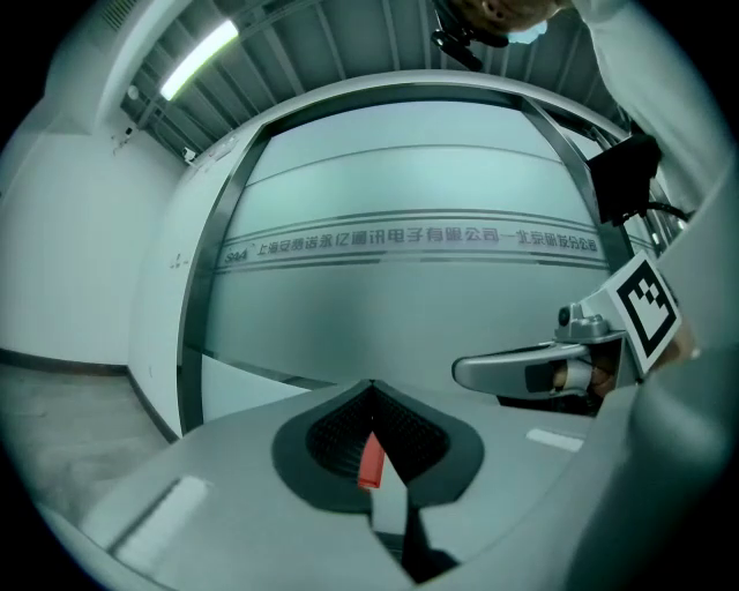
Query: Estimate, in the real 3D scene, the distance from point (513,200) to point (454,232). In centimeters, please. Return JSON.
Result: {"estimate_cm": 31.4}
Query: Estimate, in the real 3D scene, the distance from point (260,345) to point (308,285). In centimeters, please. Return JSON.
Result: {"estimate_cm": 31.4}
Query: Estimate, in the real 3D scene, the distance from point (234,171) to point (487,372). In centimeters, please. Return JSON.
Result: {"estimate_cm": 145.6}
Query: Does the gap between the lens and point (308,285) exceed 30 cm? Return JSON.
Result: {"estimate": true}
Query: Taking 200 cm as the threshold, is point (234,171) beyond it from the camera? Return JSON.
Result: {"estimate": false}
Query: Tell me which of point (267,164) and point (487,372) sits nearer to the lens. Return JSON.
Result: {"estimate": "point (487,372)"}
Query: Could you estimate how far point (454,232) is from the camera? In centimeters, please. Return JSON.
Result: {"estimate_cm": 53.6}
